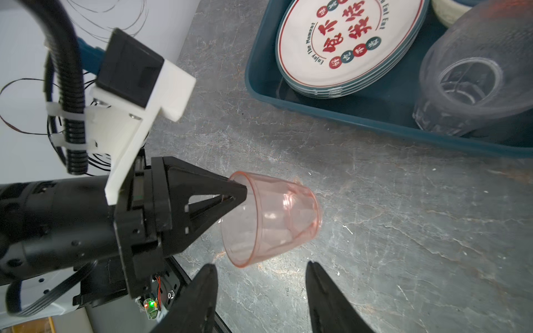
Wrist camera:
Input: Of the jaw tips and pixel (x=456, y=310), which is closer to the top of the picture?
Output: The jaw tips
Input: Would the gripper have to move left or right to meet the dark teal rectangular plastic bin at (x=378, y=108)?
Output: Right
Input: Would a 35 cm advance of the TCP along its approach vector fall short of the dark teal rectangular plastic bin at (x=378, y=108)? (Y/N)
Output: N
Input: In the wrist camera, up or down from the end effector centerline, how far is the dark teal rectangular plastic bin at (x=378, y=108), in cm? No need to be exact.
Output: 4 cm up
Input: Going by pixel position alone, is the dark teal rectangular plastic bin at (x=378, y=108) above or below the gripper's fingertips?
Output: Above
